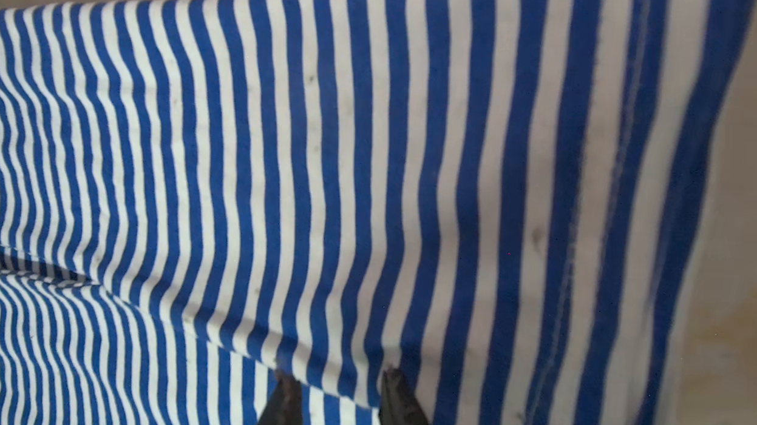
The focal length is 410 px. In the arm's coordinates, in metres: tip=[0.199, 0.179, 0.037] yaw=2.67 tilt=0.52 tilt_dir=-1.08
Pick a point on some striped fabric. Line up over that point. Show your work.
Striped fabric: pixel (328, 182)
Where the gripper would land: (374, 334)
Gap right in the picture ≈ -0.014 m
Gap up in the picture ≈ 0.040 m
Picture right, in the arm's axes = (cos(yaw), sin(yaw)) = (cos(2.67), sin(2.67)) = (-0.891, 0.454)
Picture up, in the arm's axes = (-sin(yaw), cos(yaw)) = (-0.454, -0.891)
Move = gap right × picture right + gap up × picture up = -0.014 × (-0.891, 0.454) + 0.040 × (-0.454, -0.891) = (-0.006, -0.042) m
Target = tip + move = (0.199, 0.179) + (-0.006, -0.042) = (0.193, 0.137) m
Length of the move = √((-0.006)² + (-0.042)²) = 0.042 m
Already lined up (within 0.02 m)? 0.042 ≥ 0.02, so no
